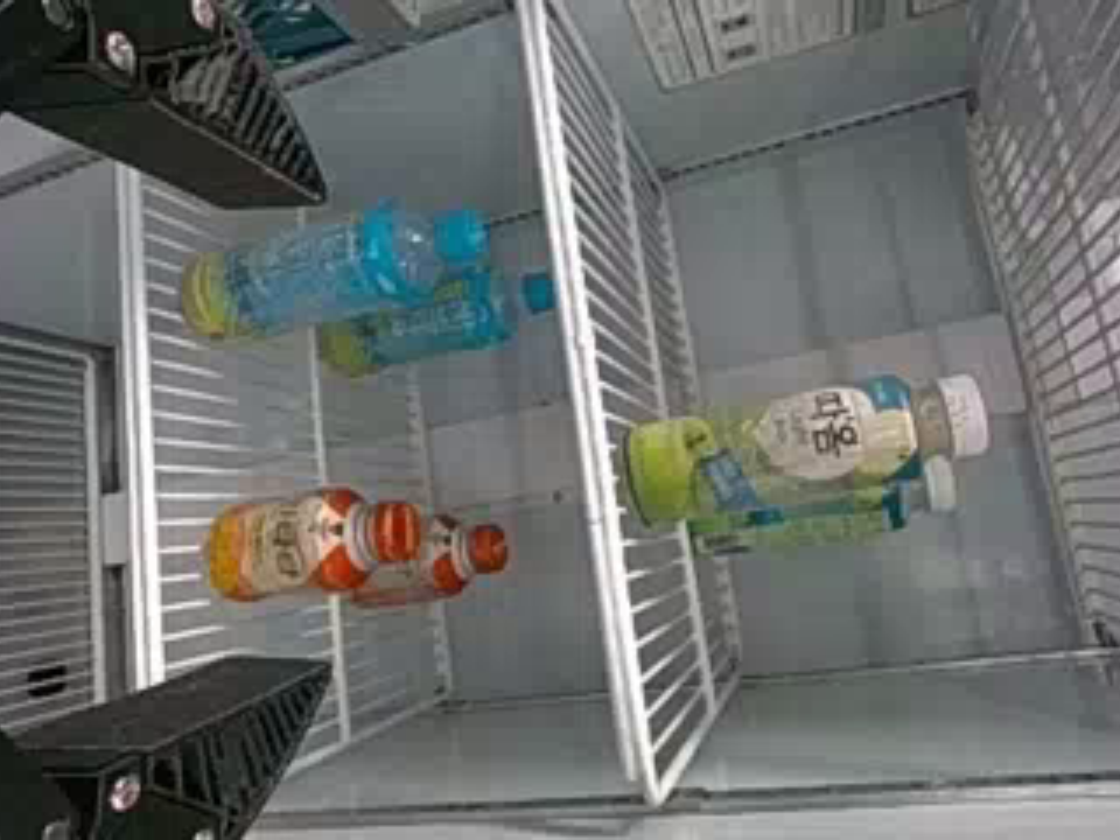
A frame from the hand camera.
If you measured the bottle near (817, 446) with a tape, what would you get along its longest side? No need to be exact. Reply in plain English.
Taking its longest dimension, the bottle near (817, 446) measures about 0.18 m.

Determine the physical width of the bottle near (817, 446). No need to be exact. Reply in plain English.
The estimated width of the bottle near (817, 446) is 0.05 m.

